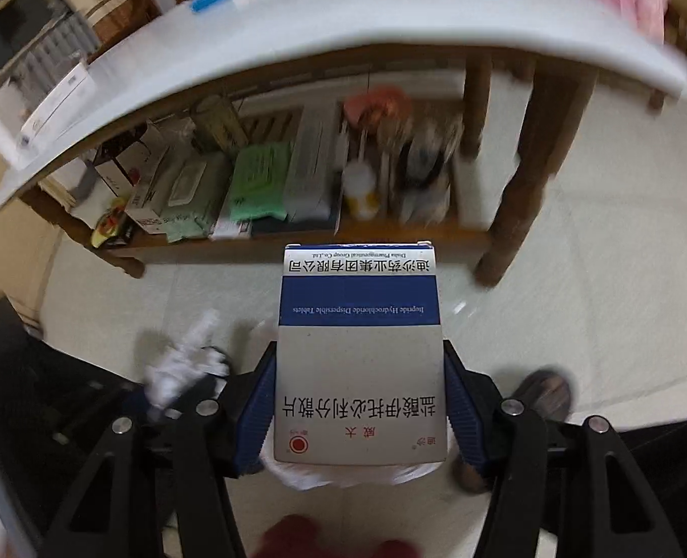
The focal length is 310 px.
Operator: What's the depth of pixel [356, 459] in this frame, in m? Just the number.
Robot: 0.093
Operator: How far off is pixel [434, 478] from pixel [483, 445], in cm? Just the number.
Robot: 52.0
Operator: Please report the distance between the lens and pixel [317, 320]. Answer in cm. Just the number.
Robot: 11.1
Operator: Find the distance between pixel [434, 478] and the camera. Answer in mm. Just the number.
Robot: 458
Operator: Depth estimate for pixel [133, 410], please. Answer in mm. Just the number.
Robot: 146
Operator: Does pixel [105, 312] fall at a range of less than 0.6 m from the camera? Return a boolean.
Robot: false
